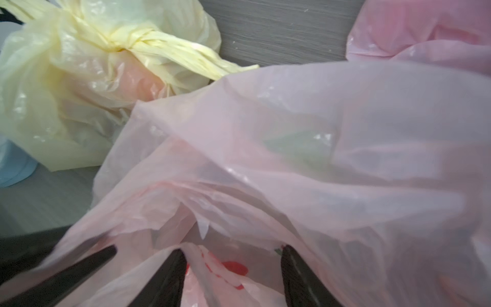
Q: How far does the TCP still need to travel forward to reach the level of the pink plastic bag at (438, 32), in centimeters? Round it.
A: 11
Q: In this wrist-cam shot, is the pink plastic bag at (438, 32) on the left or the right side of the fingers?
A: right
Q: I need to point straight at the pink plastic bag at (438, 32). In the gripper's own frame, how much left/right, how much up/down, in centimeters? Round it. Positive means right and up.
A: [16, 11]
